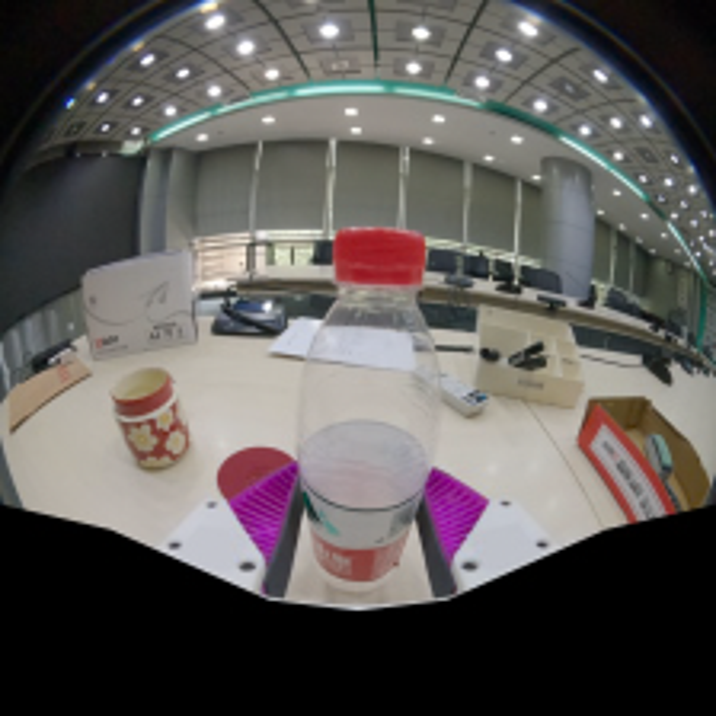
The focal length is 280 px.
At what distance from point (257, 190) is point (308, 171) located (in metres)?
0.98

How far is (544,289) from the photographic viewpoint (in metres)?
2.79

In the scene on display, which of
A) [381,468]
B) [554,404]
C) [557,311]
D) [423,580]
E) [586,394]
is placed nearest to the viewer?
[381,468]

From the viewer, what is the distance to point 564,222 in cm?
298.4

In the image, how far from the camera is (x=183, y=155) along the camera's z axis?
121.72 inches

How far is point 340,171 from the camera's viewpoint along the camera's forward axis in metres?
4.21

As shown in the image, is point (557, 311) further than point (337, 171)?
No

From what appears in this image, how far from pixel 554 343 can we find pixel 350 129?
15.649 ft

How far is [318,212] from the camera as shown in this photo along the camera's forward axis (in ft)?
14.67

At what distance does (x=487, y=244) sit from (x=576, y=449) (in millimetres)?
5733

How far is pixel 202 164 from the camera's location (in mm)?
3710

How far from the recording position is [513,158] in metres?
3.37

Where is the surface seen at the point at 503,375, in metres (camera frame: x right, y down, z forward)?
(0.240, 0.032, 0.422)

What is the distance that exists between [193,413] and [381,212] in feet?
16.69

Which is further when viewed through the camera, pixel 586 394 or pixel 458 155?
pixel 458 155

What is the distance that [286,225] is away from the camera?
14.737 feet

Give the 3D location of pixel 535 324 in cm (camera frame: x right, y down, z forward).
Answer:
(36.7, -6.7, 49.7)
